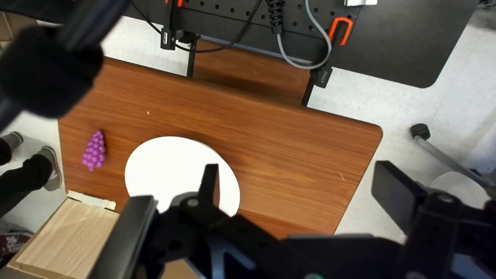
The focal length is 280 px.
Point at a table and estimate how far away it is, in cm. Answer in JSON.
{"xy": [279, 132], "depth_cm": 48.6}
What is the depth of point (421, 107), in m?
1.15
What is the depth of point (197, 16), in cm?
43.6
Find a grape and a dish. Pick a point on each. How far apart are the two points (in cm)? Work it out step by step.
Grape: at (93, 151), depth: about 54.3 cm
Dish: at (168, 171), depth: about 55.4 cm
Offset in the image plane: about 14.5 cm
Depth offset = 55.4 - 54.3 = 1.1 cm
Straight-line distance = sqrt(offset in the image plane^2 + depth offset^2) = sqrt(14.5^2 + 1.1^2) = 14.5 cm
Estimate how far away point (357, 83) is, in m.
1.15
